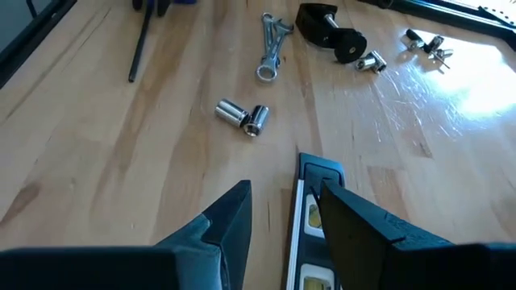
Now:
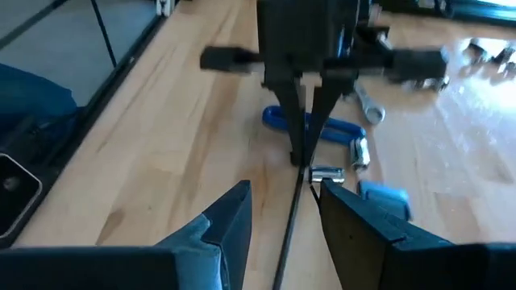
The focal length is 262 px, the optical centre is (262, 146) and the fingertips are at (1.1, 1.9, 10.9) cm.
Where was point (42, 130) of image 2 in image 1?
out of view
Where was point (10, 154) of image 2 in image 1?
out of view
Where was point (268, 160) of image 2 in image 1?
[210, 131]
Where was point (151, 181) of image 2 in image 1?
[76, 152]
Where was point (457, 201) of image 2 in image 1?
[385, 174]
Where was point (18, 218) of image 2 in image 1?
out of view
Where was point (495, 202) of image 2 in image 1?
[417, 175]
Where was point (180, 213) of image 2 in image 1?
[110, 186]
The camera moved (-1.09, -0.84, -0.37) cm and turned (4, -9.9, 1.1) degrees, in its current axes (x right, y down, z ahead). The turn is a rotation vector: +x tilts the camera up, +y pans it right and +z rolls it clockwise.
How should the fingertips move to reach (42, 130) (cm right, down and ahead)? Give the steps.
Match in image 1: out of view, so can't triangulate
Estimated depth: about 20.7 cm
Right of the camera: about -17.7 cm
Down from the camera: about -1.3 cm
Offset = (right, down, depth) - fingertips = (-17.7, -1.3, 20.7) - (1.1, 1.9, 10.9) = (-18.8, -3.2, 9.8) cm
Would closing now pinch that exact spot? no
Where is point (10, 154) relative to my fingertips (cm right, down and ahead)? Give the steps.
Match in image 1: out of view, so can't triangulate
Estimated depth: about 17.2 cm
Right of the camera: about -16.7 cm
Down from the camera: about 0.5 cm
Offset = (right, down, depth) - fingertips = (-16.7, 0.5, 17.2) - (1.1, 1.9, 10.9) = (-17.8, -1.4, 6.3) cm
Would closing now pinch that exact spot? no
